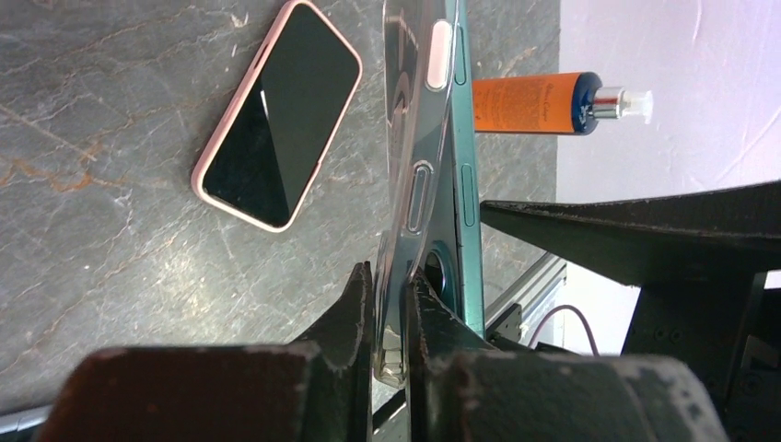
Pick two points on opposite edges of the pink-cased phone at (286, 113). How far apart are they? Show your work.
True size: about 15.3 cm
Edge pixels: (233, 214), (333, 26)
Size in pixels = sqrt((333 - 233)^2 + (214 - 26)^2) = 213 px
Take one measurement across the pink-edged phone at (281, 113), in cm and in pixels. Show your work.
True size: about 7.6 cm
Edge pixels: (237, 91), (331, 138)
Size in pixels = sqrt((331 - 237)^2 + (138 - 91)^2) = 105 px
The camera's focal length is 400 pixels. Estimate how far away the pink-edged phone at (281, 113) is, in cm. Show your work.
Depth = focal length * true size / size in pixels = 400 * 7.6 / 105 = 29.0 cm
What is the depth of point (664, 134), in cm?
58.8
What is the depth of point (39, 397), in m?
0.205
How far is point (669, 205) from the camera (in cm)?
12.2
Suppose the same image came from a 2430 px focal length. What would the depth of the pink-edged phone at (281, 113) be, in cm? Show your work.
Depth = focal length * true size / size in pixels = 2430 * 7.6 / 105 = 175.9 cm
